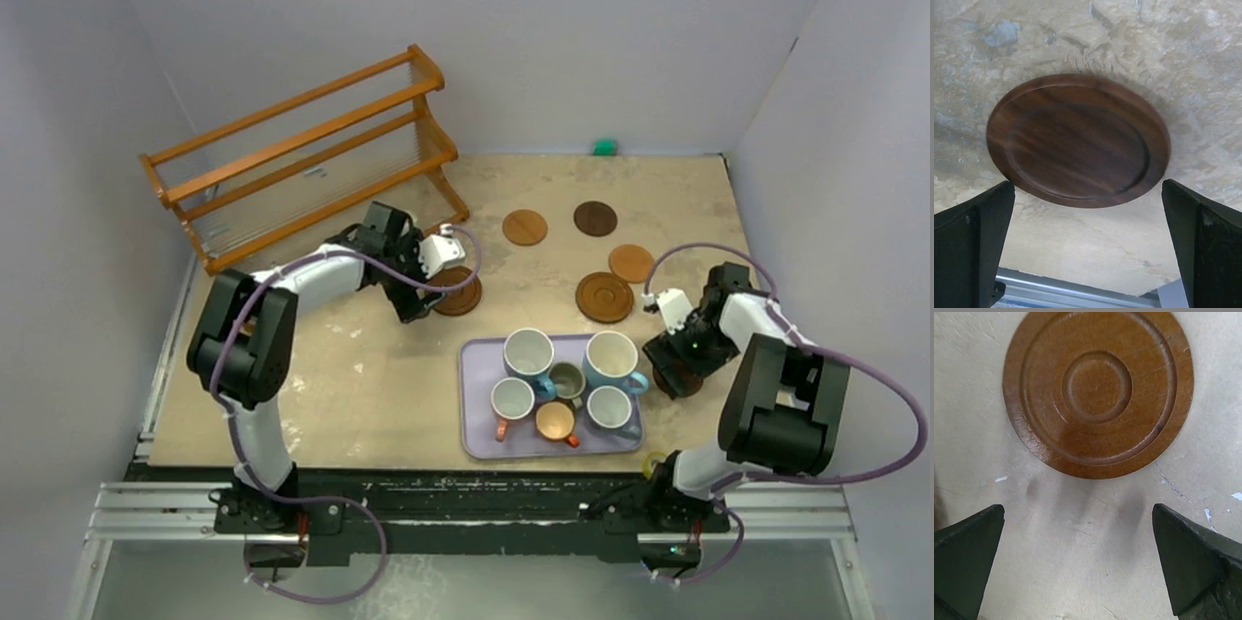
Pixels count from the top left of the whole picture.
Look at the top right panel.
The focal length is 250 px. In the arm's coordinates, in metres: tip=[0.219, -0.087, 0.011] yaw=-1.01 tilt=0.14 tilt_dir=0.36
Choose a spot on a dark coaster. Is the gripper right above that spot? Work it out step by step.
Dark coaster: at (1077, 139)
Spot straight below the gripper: (1088, 184)
Error right in the image ~ -0.004 m
Error up in the image ~ 0.038 m
Image right, in the arm's axes = (cos(yaw), sin(yaw)) = (cos(-1.01), sin(-1.01)) = (0.532, -0.847)
Image up, in the arm's axes = (-sin(yaw), cos(yaw)) = (0.847, 0.532)
Move = error right * image right + error up * image up = -0.004 * (0.532, -0.847) + 0.038 * (0.847, 0.532) = (0.030, 0.024) m
Goal = tip + move = (0.219, -0.087) + (0.030, 0.024) = (0.249, -0.063) m
Length of the move = sqrt(0.030**2 + 0.024**2) = 0.038 m
Lined up (within 0.02 m)? 0.038 >= 0.02, so no
